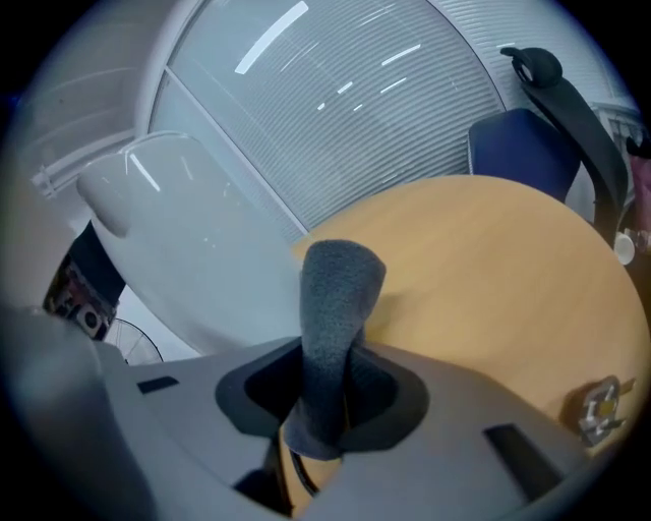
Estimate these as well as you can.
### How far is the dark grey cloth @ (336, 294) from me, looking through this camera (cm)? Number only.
9

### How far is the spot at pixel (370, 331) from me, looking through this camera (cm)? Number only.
15

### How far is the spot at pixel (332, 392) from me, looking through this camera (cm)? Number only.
8

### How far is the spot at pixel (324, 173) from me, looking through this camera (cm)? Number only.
62

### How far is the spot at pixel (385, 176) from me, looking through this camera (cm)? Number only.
55

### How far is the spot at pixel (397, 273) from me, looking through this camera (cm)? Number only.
19

